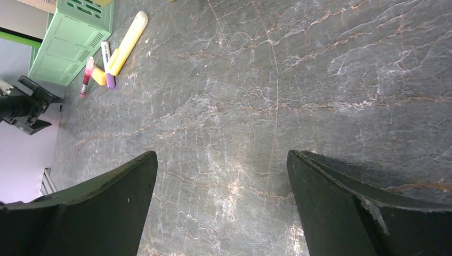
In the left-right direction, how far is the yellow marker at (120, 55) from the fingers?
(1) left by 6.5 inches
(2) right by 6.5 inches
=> 1
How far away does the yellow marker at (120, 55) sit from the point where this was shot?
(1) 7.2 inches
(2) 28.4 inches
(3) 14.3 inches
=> 3
